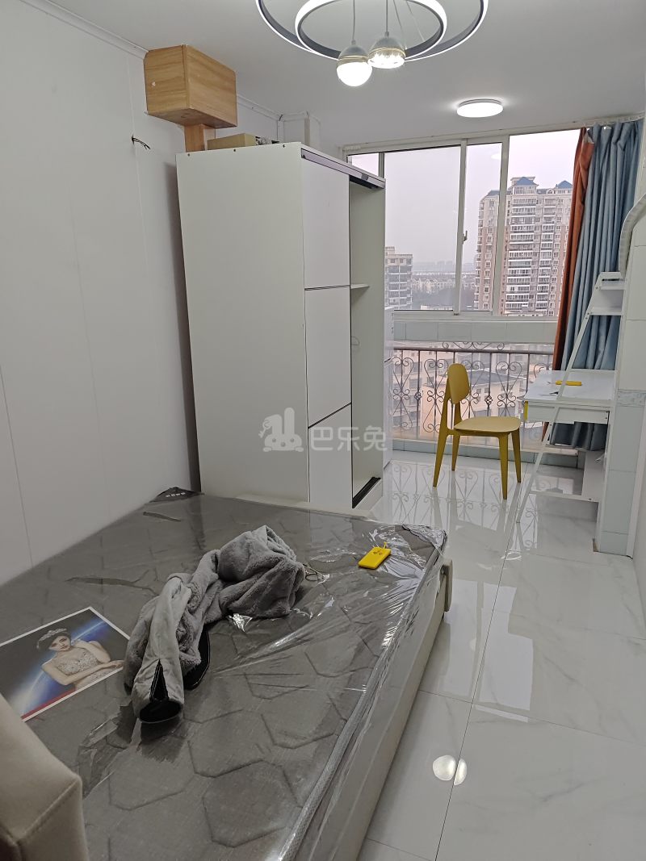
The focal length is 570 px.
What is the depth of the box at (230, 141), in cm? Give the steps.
Edge pixels: (206, 145), (260, 139)
Physical size ≈ 24.6 cm
Size in the image = √((260 - 206)² + (145 - 139)²) = 54 px
Distance from the camera = focal length × physical size / size in the image = 570 × 24.6 / 54 = 259.7 cm
